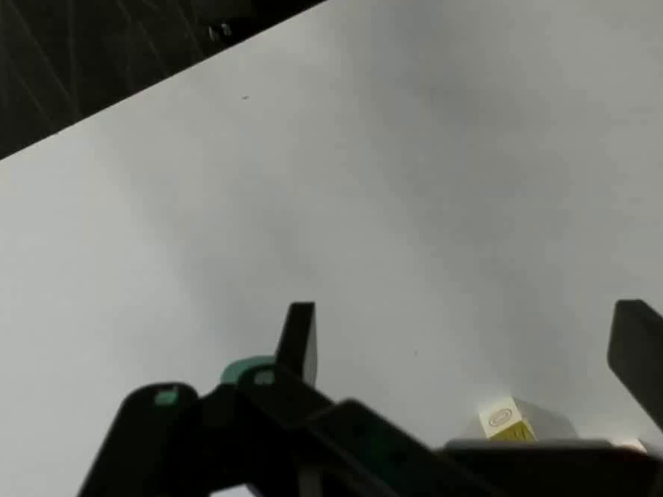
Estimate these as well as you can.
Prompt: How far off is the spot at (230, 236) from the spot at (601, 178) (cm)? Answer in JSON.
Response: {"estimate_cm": 25.3}

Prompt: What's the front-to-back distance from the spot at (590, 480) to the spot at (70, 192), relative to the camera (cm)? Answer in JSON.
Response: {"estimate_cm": 29.4}

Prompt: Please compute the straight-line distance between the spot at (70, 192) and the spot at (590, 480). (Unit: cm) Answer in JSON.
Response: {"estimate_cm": 37.1}

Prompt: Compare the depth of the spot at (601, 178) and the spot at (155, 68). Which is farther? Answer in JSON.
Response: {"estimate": "spot at (155, 68)"}

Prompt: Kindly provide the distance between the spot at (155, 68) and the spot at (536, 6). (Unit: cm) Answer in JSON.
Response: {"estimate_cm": 112.2}

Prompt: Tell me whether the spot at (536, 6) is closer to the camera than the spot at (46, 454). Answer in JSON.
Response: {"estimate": true}

